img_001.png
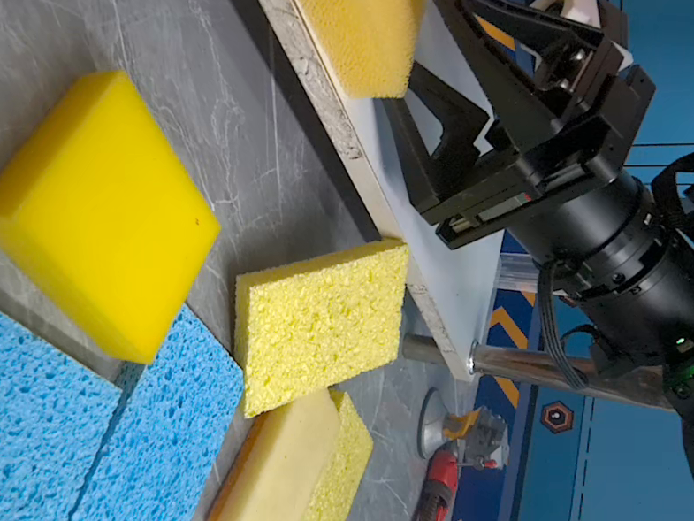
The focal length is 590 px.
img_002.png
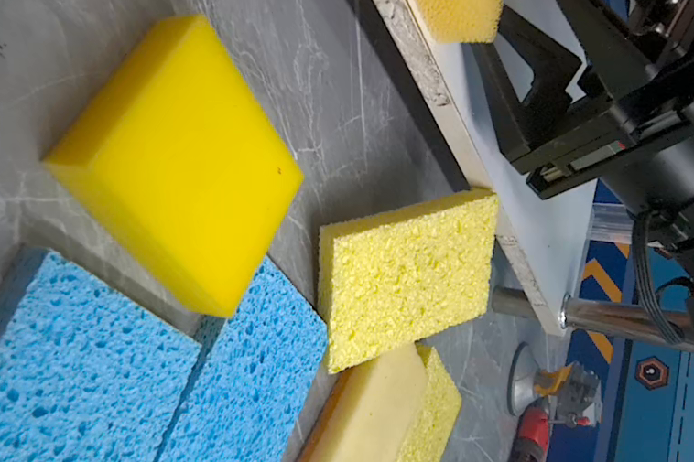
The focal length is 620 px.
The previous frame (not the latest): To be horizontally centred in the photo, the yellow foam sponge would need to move right.
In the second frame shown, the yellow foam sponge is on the left.
